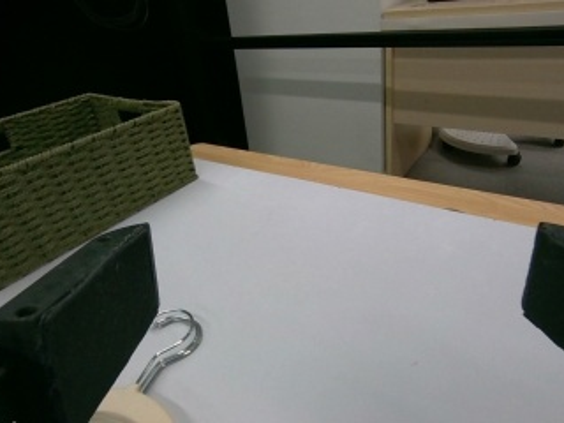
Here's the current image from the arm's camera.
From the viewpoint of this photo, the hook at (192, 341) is 0.33 metres away.
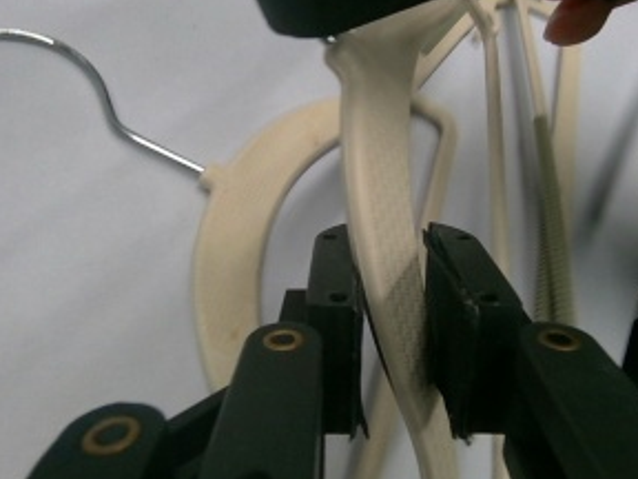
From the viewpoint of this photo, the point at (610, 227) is 0.20 metres away.
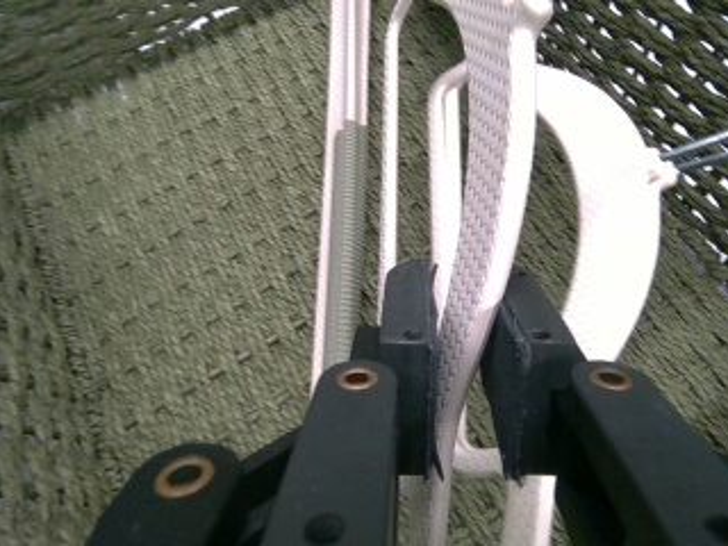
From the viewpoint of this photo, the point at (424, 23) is 0.27 metres away.
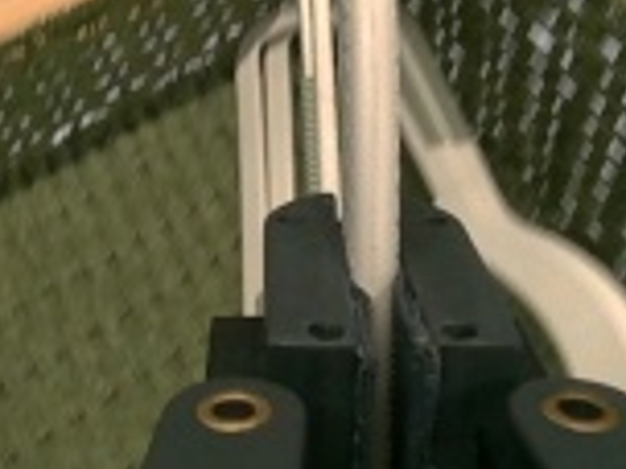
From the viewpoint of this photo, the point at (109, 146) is 0.37 metres away.
